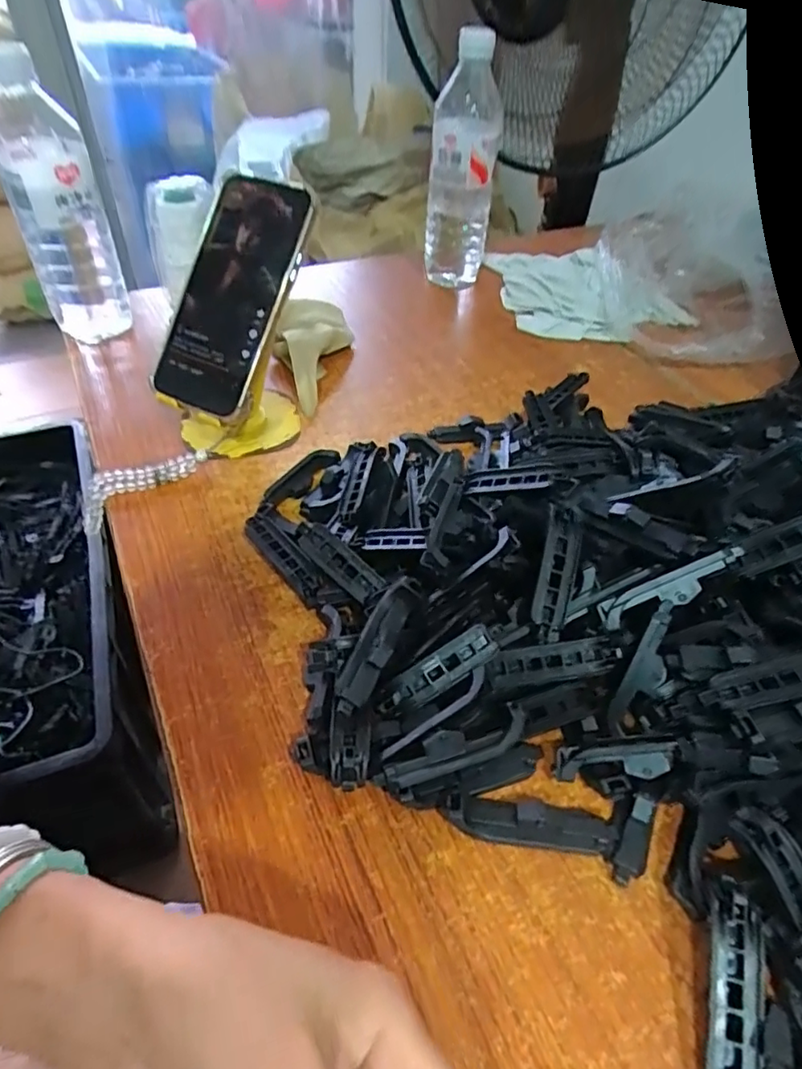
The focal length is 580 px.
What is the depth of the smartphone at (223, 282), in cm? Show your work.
Edge pixels: (276, 181), (194, 410)
Physical size parallel to the image plane ≈ 17.1 cm
Size in the image = √((276 - 194)² + (410 - 181)²) = 243 px
Depth = focal length · physical size / size in the image = 580 · 17.1 / 243 = 40.8 cm
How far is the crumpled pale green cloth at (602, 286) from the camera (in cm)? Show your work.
Edge pixels: (484, 260), (694, 324)
Physical size parallel to the image plane ≈ 25.0 cm
Size in the image = √((694 - 484)² + (324 - 260)²) = 220 px
Depth = focal length · physical size / size in the image = 580 · 25.0 / 220 = 65.9 cm
